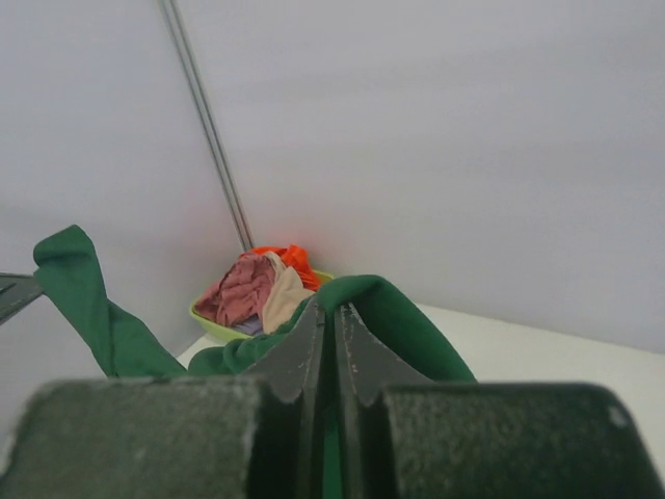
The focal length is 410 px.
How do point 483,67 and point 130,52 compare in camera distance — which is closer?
point 483,67

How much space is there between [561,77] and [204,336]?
986 millimetres

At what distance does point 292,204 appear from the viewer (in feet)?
3.461

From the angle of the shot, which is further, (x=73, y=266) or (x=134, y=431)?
(x=73, y=266)

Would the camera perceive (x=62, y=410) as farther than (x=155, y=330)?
No

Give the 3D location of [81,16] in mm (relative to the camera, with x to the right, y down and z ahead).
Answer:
(-476, -451, 760)

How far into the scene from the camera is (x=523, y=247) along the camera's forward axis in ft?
2.600

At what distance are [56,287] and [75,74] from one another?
1.796 ft

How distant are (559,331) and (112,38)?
43.25 inches

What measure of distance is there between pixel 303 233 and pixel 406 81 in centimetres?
48.4

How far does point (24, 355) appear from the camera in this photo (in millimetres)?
789

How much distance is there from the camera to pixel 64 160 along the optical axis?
78.3 cm

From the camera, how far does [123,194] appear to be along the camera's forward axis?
0.894 m

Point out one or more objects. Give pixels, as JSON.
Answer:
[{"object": "tub", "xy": [227, 335]}]

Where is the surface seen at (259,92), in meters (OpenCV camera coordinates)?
(-0.169, -0.369, 0.917)

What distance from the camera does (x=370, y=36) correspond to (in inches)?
28.72

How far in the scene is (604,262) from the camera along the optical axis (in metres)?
0.729

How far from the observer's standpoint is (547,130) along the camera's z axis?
66.8 centimetres
